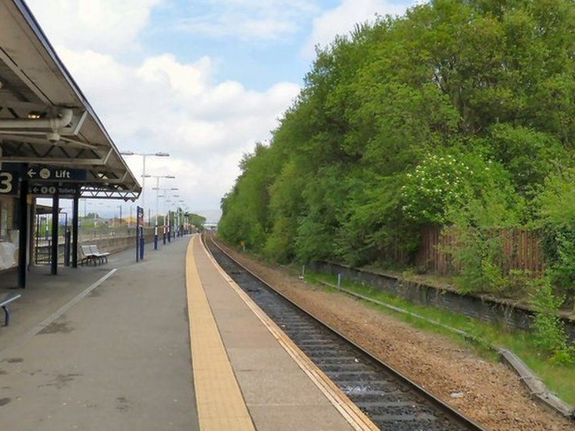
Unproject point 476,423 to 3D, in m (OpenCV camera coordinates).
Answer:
(1.97, 2.18, 6.32)

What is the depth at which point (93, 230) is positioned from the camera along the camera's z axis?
41502 mm

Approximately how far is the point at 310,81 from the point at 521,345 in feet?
66.1

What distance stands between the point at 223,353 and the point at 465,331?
588 centimetres

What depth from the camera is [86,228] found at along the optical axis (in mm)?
42203

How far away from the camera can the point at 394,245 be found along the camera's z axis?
21.3m

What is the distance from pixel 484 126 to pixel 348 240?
6.86m

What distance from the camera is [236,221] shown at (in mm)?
68592

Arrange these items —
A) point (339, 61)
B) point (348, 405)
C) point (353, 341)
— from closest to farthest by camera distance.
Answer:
point (348, 405), point (353, 341), point (339, 61)

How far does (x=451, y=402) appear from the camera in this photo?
24.7ft

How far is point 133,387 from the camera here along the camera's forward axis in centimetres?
707

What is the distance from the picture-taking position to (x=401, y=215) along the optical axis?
19.7 meters

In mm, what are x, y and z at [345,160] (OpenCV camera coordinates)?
(2595, -2467, 27472)

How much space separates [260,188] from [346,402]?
145ft

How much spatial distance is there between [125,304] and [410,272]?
891 cm

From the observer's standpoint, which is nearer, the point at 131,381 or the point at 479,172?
the point at 131,381

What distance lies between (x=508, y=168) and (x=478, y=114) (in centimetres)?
295

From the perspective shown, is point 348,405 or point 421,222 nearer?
point 348,405

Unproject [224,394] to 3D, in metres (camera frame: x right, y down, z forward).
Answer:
(-0.69, 1.97, 6.83)

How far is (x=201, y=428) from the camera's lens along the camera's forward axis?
5643mm

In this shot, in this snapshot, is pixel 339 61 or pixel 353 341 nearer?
pixel 353 341

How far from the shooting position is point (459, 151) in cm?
1898

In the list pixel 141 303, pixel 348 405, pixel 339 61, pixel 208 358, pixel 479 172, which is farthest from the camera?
pixel 339 61
